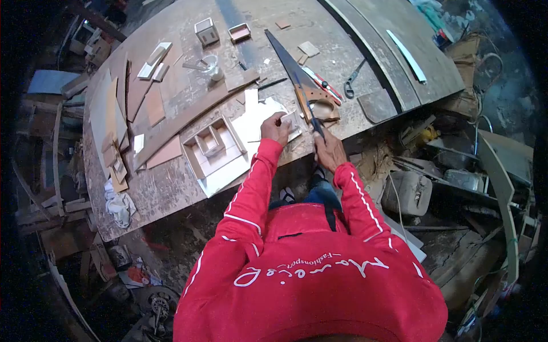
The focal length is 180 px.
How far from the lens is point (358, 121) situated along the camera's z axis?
0.550 metres

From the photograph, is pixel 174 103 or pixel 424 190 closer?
pixel 174 103

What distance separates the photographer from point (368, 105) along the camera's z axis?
535 mm

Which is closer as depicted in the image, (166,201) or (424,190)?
(166,201)

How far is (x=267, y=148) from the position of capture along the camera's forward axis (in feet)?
1.337

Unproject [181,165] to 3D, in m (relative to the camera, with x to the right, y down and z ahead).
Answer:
(-0.351, -0.014, 0.555)

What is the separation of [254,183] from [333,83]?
44.6cm

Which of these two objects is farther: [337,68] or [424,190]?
[424,190]

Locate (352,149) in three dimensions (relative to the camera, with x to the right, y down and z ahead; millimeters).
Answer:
(589, -166, 1332)

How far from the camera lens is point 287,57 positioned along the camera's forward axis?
21.41 inches

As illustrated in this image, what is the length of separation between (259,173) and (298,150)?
19.8cm

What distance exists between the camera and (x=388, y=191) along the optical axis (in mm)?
1186

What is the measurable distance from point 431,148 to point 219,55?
1500 millimetres

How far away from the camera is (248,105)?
52.5cm

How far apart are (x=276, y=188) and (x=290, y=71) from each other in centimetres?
95.2

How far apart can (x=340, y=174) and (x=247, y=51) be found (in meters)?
0.557

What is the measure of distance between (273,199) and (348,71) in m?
0.996

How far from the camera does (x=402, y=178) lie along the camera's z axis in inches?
39.68

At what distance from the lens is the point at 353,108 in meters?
0.548

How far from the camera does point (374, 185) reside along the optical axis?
1.304 meters

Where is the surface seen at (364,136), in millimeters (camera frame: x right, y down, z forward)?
(679, -269, 1277)
